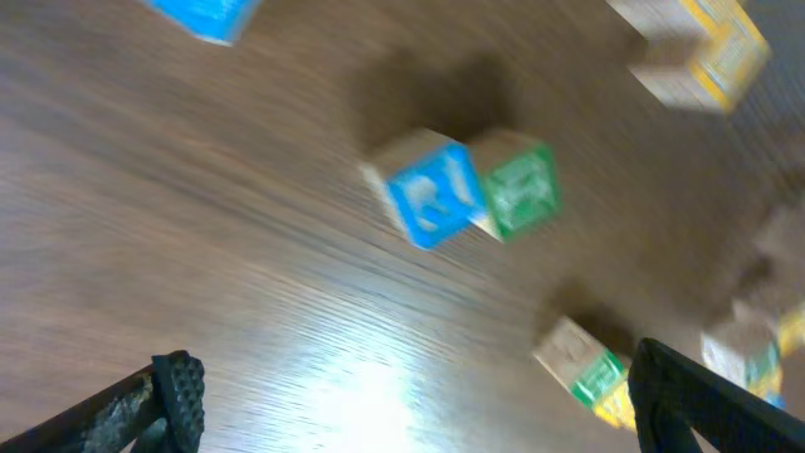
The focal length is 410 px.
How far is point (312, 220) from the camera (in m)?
0.163
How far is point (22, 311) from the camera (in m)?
0.139
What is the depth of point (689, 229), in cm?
24.6
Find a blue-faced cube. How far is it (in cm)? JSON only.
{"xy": [420, 171], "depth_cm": 13.7}
